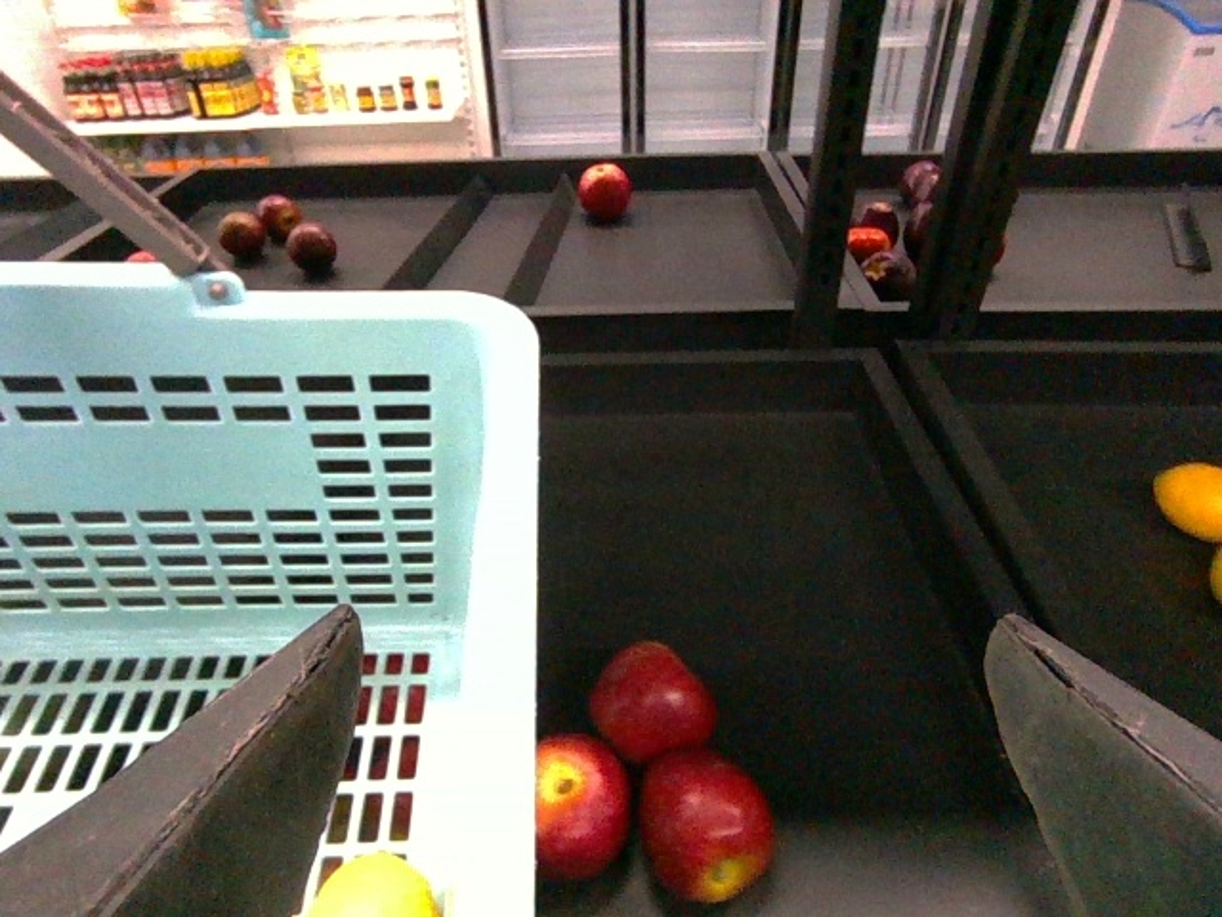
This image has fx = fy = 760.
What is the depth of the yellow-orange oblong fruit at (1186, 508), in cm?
72.7
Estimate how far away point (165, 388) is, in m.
0.306
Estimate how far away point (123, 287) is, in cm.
27.7
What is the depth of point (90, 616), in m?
0.386
